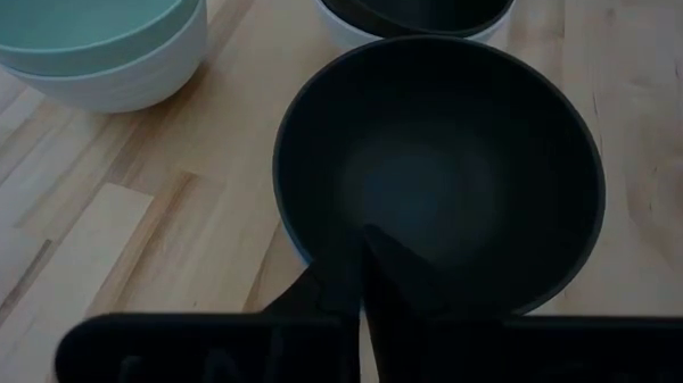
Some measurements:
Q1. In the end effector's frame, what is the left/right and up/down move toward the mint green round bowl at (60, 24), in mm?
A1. 221 mm to the left, 75 mm up.

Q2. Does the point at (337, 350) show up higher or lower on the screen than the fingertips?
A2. Lower.

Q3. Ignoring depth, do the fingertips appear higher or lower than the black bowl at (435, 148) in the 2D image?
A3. Lower.

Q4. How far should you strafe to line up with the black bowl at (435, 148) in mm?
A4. 53 mm to the right.

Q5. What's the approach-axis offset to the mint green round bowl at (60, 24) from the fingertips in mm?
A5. 211 mm.

